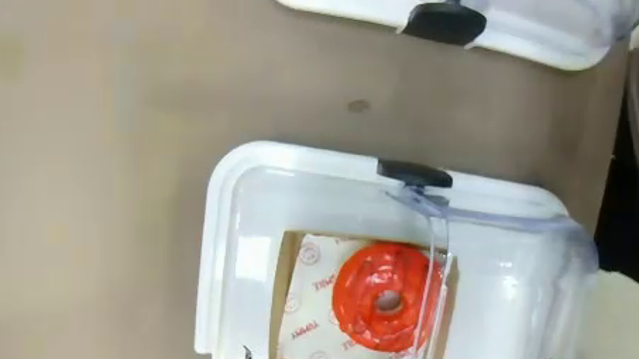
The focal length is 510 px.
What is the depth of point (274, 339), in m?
0.42
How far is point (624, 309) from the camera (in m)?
1.51
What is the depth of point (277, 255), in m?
0.41
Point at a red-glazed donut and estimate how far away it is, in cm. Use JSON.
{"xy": [380, 268], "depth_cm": 39.8}
